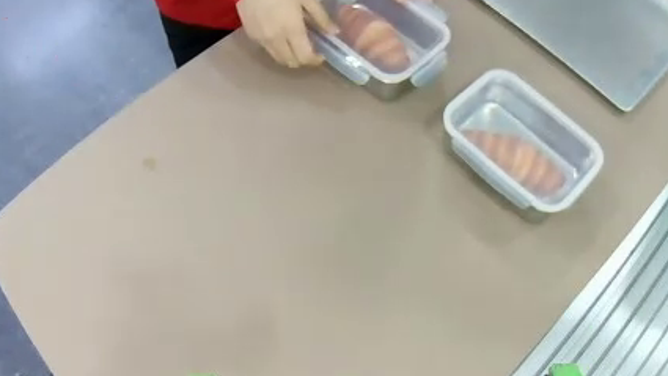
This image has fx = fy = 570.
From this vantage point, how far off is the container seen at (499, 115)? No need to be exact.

76 cm

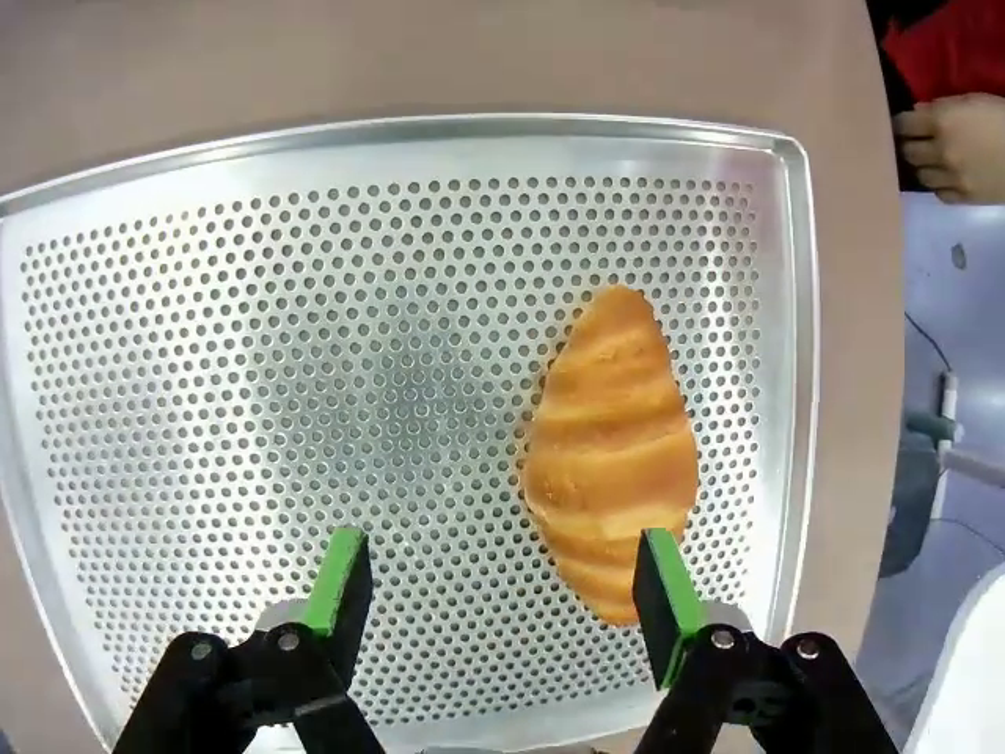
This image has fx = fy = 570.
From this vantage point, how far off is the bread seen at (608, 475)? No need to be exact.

20 cm

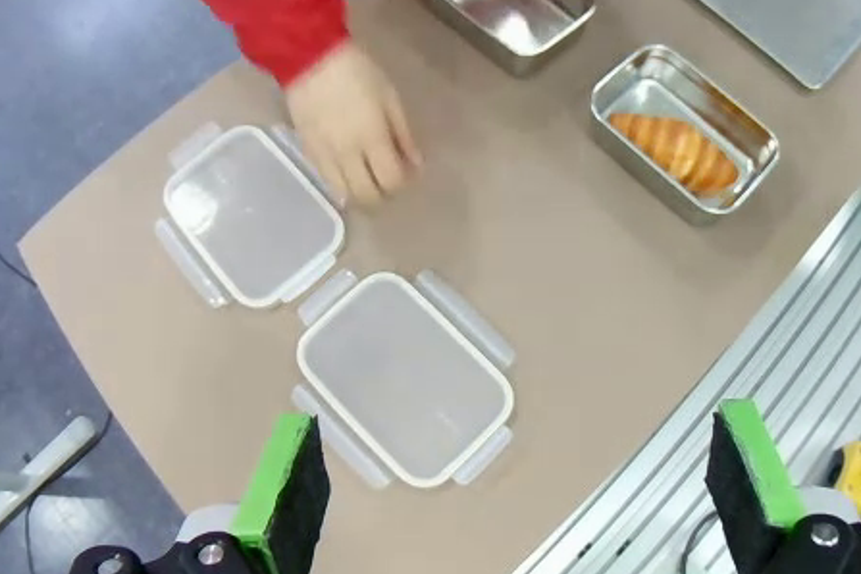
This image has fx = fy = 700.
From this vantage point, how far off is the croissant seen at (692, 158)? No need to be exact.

69 cm

